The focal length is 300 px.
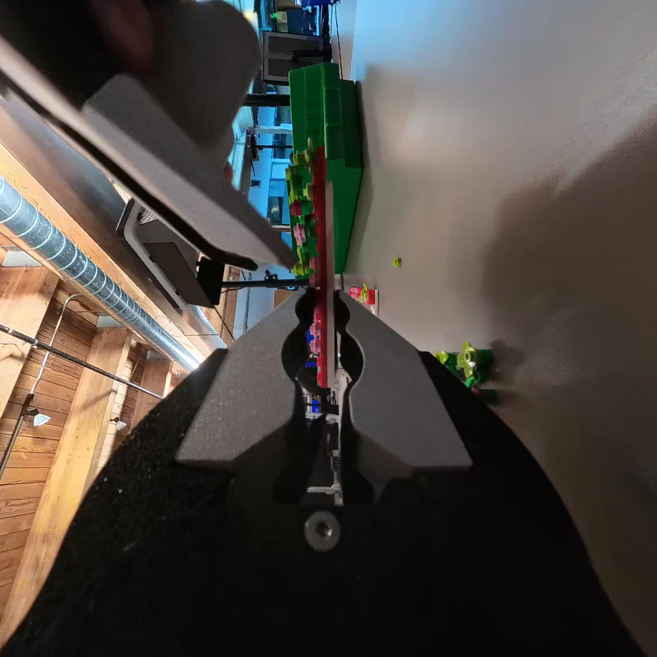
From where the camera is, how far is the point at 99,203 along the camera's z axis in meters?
2.362

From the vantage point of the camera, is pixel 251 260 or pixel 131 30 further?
pixel 251 260

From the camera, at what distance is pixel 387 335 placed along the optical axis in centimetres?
10.3

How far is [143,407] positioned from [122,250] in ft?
8.288

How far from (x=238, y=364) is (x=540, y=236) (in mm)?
103

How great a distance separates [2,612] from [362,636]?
4.365m

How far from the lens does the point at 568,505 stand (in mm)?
89

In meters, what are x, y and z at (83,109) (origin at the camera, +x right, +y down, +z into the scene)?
(-0.057, -0.050, 0.066)

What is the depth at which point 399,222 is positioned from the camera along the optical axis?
0.248 m

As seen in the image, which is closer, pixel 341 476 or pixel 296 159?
pixel 296 159

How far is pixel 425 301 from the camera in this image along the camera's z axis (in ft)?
0.633

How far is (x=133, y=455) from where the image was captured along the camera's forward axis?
6.4 centimetres

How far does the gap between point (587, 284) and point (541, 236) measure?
23 mm

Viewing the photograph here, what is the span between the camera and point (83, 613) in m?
0.041

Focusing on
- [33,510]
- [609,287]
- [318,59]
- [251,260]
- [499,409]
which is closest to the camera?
[609,287]

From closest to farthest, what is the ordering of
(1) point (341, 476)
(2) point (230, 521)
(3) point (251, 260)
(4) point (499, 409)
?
1. (2) point (230, 521)
2. (4) point (499, 409)
3. (3) point (251, 260)
4. (1) point (341, 476)

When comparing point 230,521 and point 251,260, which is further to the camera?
point 251,260

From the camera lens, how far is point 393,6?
258mm

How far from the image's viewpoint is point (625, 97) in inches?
2.81

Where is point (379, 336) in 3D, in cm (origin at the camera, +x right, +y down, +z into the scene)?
(1.7, 0.3, 10.2)

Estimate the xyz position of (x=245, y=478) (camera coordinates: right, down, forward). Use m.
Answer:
(-0.018, 0.031, 0.064)

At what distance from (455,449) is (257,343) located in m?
0.063

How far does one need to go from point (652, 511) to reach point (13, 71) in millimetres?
181
